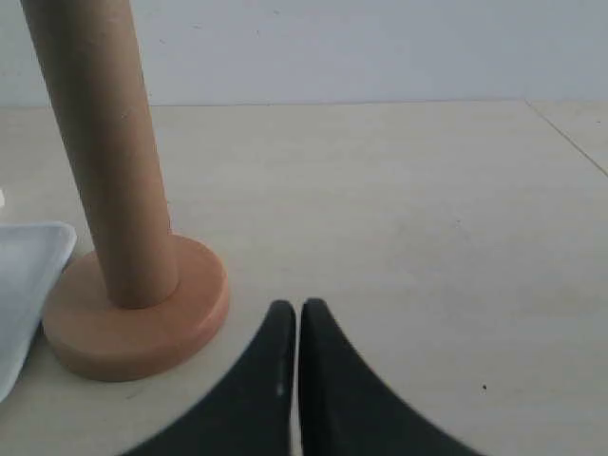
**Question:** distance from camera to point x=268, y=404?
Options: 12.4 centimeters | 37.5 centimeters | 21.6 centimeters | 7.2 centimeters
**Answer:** 7.2 centimeters

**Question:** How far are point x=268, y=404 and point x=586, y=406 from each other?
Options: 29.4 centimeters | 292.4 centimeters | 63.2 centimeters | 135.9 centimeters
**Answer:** 29.4 centimeters

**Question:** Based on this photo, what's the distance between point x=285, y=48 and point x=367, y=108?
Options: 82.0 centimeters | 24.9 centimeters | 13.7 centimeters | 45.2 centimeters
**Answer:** 13.7 centimeters

